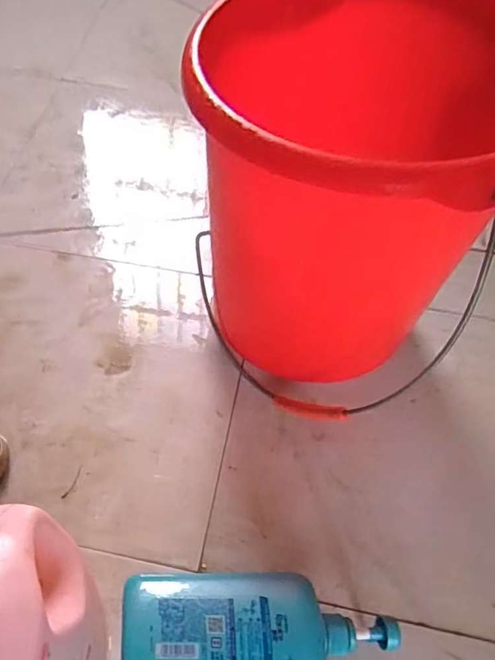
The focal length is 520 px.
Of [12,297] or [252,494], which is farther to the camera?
[12,297]

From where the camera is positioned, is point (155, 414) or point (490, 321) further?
point (490, 321)

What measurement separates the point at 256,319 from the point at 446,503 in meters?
0.276

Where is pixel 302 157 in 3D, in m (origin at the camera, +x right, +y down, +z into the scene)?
(0.031, -0.105, 0.412)

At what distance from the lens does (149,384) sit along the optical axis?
618 millimetres

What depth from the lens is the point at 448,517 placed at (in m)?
0.541

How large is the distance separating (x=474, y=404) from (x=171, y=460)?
1.139 ft

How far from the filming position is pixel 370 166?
0.401 meters

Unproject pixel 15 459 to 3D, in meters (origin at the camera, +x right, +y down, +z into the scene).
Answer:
(-0.254, 0.139, 0.525)

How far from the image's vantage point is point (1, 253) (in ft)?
2.441

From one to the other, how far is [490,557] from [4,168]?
854 millimetres

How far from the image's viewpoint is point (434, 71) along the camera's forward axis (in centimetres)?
65.2

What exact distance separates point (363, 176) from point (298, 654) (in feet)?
1.122

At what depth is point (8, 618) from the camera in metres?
0.217

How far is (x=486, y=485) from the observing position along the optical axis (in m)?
0.569

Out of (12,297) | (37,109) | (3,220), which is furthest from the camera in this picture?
(37,109)

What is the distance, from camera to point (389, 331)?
0.552m

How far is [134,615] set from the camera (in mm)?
361

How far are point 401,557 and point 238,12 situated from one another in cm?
53.8

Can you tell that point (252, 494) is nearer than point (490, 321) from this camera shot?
Yes

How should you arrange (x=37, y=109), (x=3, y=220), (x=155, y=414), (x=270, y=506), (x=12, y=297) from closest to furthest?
(x=270, y=506) → (x=155, y=414) → (x=12, y=297) → (x=3, y=220) → (x=37, y=109)

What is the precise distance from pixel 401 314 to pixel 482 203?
13.0 centimetres

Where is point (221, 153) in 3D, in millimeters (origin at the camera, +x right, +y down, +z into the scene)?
(-25, -121, 451)
